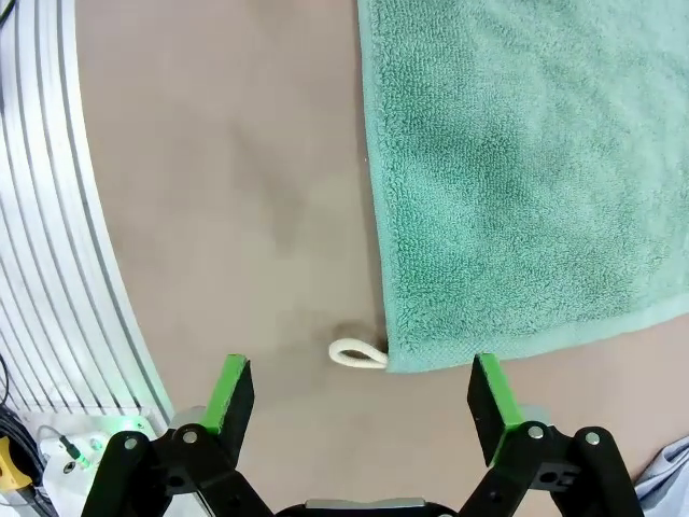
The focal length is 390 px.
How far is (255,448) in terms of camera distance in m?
0.226

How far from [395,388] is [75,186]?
319 mm

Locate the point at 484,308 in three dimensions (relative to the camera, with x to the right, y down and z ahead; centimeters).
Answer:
(7.3, 2.3, 19.7)

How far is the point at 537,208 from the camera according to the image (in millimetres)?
178

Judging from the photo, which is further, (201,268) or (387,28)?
(201,268)

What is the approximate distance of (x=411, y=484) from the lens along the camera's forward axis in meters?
0.248

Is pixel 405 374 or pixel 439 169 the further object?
pixel 405 374

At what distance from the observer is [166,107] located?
0.497ft

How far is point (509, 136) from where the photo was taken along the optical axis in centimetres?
16.5

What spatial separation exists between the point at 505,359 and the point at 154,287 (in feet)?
0.648

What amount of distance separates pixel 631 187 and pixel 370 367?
18.0cm

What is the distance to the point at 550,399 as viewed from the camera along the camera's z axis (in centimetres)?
22.7

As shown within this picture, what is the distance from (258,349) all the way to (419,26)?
175 mm

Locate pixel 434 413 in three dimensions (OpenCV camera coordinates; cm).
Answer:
(5.3, 9.0, 22.2)

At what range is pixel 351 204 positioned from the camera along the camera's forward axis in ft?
0.571

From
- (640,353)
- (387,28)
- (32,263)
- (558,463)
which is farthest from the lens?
(32,263)

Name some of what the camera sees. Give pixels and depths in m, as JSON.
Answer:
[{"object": "small white loop tag", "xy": [357, 353], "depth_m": 0.203}]

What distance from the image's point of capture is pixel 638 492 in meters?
0.282
